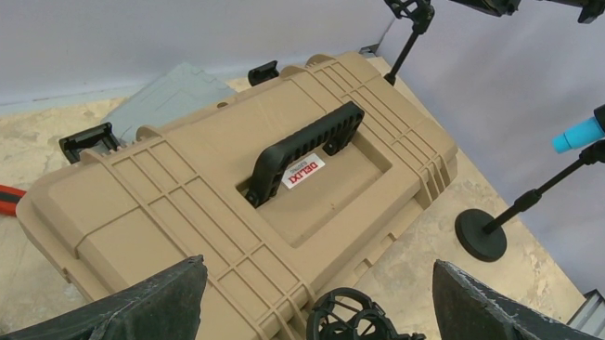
1. What left-right shift would put the TCP in line with the red-and-white label (meters)?
0.026 meters to the left
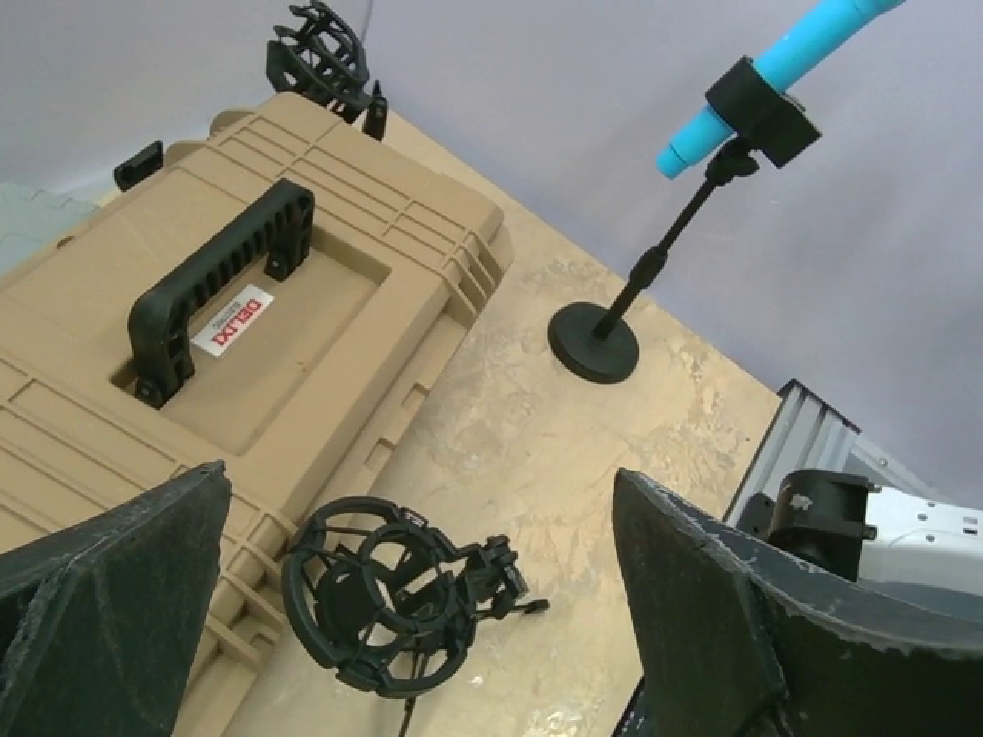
2. What left-right shift would put the TCP in line with the red-and-white label (meters)?
0.120 meters to the left
